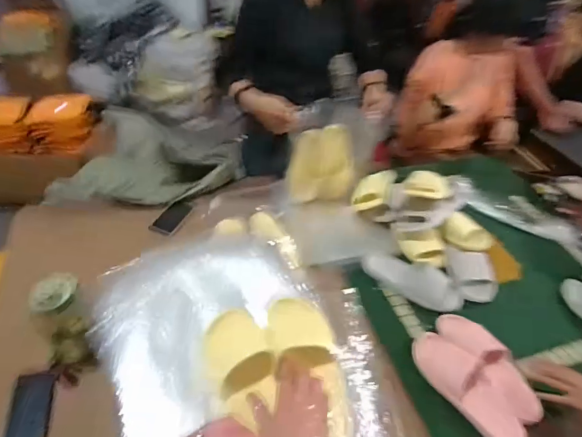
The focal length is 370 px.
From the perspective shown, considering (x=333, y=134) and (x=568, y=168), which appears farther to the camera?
(x=568, y=168)

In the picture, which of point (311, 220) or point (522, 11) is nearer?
point (311, 220)

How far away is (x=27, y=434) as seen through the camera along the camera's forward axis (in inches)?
28.43

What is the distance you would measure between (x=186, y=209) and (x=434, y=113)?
3.311 ft

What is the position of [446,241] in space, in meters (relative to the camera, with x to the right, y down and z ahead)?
(0.460, 0.068, 1.140)

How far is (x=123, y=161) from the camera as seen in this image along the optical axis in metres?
1.243

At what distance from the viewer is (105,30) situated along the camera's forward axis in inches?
95.23

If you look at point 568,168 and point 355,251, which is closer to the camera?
point 355,251

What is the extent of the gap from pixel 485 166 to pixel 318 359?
1.364 metres

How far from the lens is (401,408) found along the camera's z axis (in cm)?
85.0

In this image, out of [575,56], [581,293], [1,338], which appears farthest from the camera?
[575,56]

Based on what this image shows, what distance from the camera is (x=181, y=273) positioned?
0.670m

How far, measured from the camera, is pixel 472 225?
117.7 cm

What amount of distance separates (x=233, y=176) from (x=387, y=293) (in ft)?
2.368

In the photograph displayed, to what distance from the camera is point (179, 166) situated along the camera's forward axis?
1.345 m

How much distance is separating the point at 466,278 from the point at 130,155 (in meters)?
1.133

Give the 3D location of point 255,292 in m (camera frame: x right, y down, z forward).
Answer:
(-0.064, 0.132, 0.666)

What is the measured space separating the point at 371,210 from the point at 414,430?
24.45 inches

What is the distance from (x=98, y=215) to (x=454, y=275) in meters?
1.058

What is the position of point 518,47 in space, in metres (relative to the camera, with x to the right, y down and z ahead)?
(0.907, -0.685, 1.555)

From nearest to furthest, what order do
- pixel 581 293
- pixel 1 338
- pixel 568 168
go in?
pixel 1 338, pixel 581 293, pixel 568 168

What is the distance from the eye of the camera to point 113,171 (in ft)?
4.016

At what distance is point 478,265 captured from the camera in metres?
1.100
